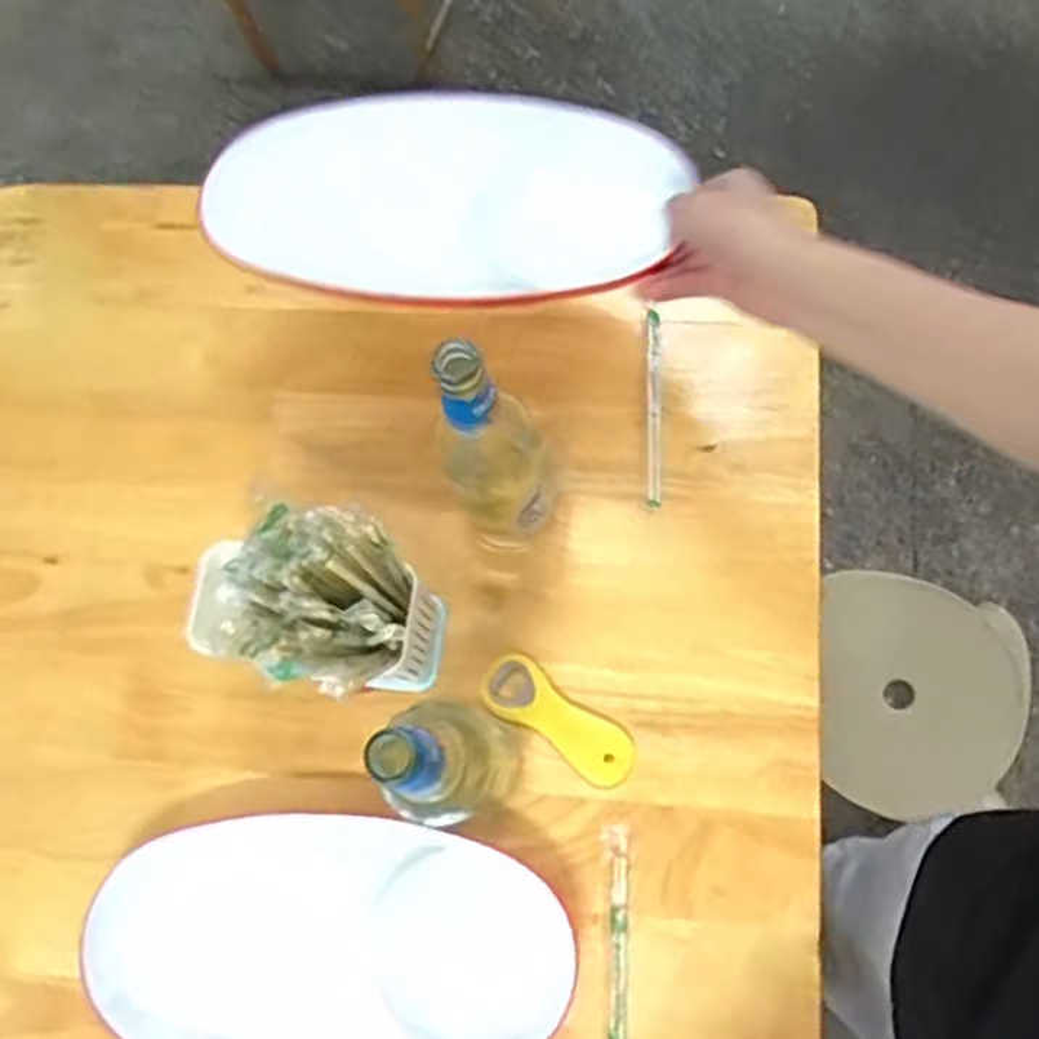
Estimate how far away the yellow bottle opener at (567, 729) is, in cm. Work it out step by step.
Edges: (490, 670), (630, 773)
Actual size ≈ 13.2 cm
Size in pixels = sqrt((630 - 490)^2 + (773 - 670)^2) = 174 px
Focal length ≈ 930 px
Distance = focal length * actual size / size in pixels = 930 * 13.2 / 174 = 70.6 cm
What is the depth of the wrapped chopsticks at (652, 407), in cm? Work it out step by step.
Edges: (652, 305), (655, 507)
Actual size ≈ 16.7 cm
Size in pixels = sqrt((655 - 652)^2 + (507 - 305)^2) = 202 px
Distance = focal length * actual size / size in pixels = 930 * 16.7 / 202 = 76.9 cm
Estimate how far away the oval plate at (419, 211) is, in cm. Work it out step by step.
Edges: (202, 183), (695, 183)
Actual size ≈ 38.8 cm
Size in pixels = 695 - 202 = 493 px
Distance = focal length * actual size / size in pixels = 930 * 38.8 / 493 = 73.2 cm
